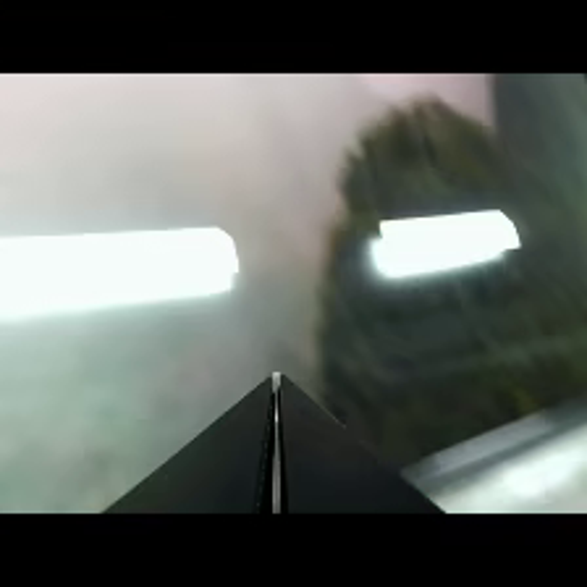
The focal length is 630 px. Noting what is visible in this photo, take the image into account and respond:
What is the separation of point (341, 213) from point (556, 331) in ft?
1.026

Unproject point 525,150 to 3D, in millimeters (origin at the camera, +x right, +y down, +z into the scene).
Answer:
(285, -173, 712)

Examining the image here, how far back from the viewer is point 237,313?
1.520 feet

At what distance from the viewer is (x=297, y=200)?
0.512m

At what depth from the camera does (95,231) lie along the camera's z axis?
412 mm

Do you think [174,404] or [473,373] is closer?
[174,404]

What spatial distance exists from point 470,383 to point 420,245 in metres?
0.140

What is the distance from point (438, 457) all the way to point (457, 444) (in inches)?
1.07

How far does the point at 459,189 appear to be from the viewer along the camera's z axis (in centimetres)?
63.6

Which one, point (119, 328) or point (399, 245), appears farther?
point (399, 245)

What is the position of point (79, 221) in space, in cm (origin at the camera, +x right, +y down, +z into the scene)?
(-12.5, -5.3, 40.7)

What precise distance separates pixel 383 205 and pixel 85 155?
271 mm

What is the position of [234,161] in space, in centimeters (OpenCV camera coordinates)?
(-3.0, -10.9, 48.1)

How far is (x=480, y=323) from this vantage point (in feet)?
2.032

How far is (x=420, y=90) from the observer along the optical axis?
0.620 meters

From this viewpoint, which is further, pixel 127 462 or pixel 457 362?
pixel 457 362

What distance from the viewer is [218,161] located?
0.473m

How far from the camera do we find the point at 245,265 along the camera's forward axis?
47.4cm

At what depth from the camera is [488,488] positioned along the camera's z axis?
56.7 centimetres

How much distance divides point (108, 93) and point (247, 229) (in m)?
0.137

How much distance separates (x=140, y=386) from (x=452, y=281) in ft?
1.084
